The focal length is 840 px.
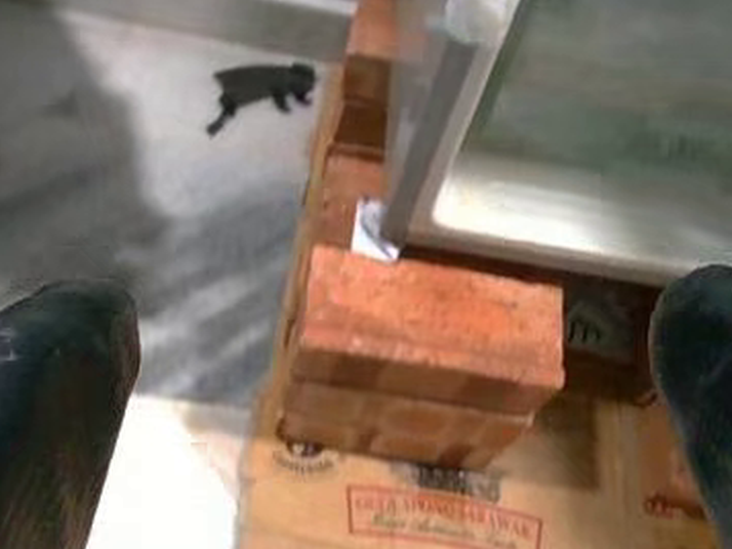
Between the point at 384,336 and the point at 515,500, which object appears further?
the point at 515,500

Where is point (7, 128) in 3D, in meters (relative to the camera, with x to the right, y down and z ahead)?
(-0.384, -0.156, 0.877)

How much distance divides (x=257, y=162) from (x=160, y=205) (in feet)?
0.390

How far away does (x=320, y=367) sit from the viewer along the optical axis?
0.626 meters

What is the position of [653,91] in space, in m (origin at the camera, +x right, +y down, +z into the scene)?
(0.205, -0.131, 0.599)

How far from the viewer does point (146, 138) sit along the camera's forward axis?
902mm

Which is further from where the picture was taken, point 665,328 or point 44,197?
point 44,197

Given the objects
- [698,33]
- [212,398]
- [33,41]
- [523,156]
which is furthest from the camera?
[33,41]

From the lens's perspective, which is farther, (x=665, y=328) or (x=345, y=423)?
(x=345, y=423)

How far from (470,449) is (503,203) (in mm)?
229

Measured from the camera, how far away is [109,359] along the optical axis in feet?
0.287

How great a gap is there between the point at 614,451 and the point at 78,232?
1.873 feet

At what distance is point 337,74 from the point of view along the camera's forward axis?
0.984 meters

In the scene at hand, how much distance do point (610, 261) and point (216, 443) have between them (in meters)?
0.374

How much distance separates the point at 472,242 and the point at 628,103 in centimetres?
15.1

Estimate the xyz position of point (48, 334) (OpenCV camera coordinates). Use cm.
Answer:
(-2.9, 0.6, 7.5)

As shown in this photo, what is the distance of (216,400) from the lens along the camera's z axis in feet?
2.516

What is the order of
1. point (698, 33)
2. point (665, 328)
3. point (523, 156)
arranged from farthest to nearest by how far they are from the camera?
point (523, 156) → point (698, 33) → point (665, 328)

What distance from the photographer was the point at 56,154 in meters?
0.870

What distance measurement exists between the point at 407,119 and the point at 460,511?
363 millimetres

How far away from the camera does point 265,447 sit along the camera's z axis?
0.742 meters

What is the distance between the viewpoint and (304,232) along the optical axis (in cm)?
83.7

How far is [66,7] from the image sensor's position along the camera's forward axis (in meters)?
0.973
